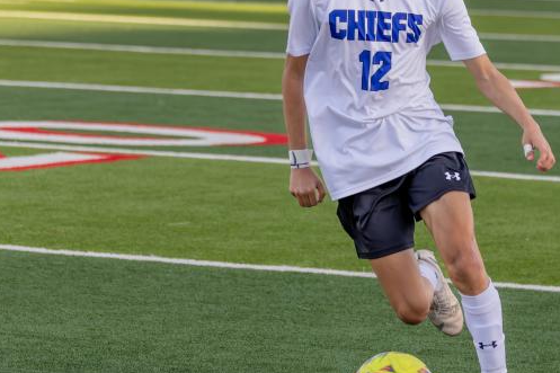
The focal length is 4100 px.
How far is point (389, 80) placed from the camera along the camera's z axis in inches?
535

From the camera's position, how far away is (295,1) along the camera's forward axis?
535 inches

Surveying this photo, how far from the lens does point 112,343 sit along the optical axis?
15536 mm

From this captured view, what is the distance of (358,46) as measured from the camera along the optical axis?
1353cm

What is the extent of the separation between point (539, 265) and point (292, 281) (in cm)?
147

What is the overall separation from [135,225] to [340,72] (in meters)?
7.34

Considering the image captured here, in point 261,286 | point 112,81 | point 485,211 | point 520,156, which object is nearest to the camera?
point 261,286

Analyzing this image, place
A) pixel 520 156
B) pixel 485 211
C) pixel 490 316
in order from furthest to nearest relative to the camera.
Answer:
pixel 520 156 > pixel 485 211 > pixel 490 316

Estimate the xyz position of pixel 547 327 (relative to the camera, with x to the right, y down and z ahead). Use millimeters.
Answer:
(1063, 560, 16316)

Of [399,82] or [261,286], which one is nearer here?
[399,82]

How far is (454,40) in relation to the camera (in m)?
13.7

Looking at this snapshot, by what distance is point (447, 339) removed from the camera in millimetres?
15897

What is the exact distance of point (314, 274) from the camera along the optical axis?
18.5 m

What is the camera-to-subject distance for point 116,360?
15.0 m

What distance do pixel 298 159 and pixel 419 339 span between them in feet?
7.87

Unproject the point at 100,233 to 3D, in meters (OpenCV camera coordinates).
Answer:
(-0.89, 0.24, 20.40)

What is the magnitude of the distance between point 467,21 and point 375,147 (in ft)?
1.83

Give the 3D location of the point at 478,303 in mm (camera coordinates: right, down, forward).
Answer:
(637, 377, 13175)

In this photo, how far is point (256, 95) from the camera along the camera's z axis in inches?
1295

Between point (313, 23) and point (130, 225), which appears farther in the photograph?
point (130, 225)

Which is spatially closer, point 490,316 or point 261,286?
point 490,316

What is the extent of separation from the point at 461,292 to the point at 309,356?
1.95 meters

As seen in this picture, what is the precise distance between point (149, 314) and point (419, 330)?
1.17 m
